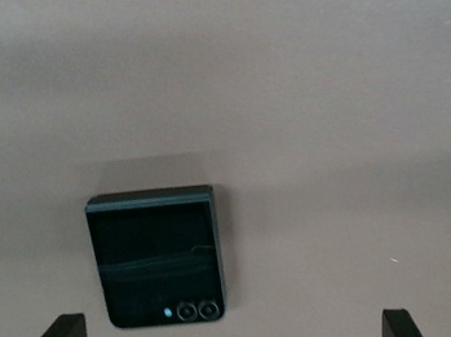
Within 0.02 meters, is the end effector aimed at the black phone? Yes or no?

no

Report the distance the black phone lies ahead of the fingertips along the gripper's heading.

0.119 meters

